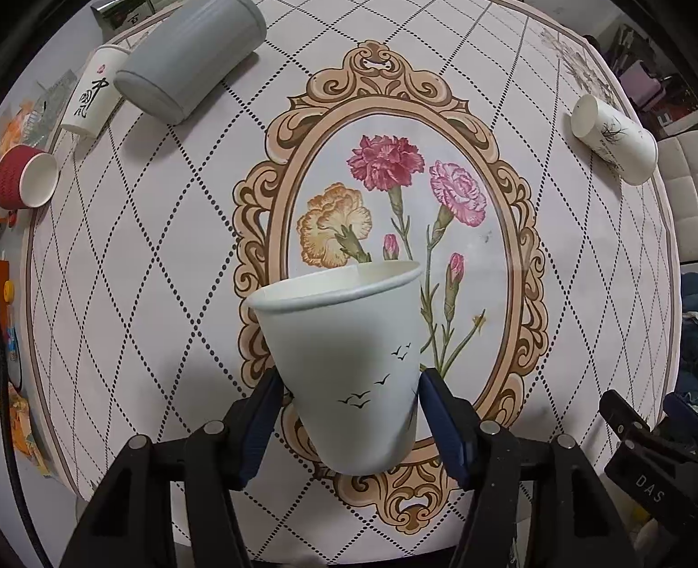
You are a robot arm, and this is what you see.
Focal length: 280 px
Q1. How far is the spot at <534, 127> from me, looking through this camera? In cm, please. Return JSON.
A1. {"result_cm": 17.6}

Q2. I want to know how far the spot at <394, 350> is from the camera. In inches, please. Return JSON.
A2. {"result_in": 3.5}

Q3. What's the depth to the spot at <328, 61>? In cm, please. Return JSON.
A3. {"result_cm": 17.2}

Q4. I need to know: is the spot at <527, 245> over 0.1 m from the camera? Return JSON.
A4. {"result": true}

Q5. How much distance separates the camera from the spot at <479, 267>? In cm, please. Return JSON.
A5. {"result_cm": 16.7}

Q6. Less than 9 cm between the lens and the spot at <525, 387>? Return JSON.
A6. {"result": false}

